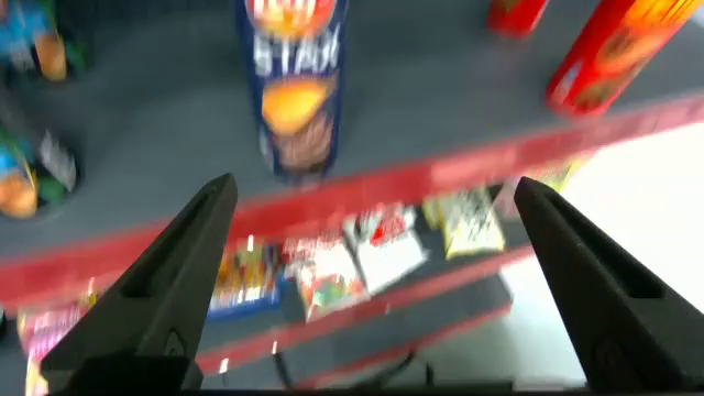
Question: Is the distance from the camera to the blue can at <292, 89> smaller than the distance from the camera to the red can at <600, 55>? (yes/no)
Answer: yes

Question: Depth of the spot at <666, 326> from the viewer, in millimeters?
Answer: 70 mm

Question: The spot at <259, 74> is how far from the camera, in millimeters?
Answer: 212 mm

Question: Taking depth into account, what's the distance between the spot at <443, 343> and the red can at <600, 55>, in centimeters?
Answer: 103.1 cm

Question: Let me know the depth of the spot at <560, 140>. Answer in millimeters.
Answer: 361 mm

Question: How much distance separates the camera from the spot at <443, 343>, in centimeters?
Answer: 116.8 cm

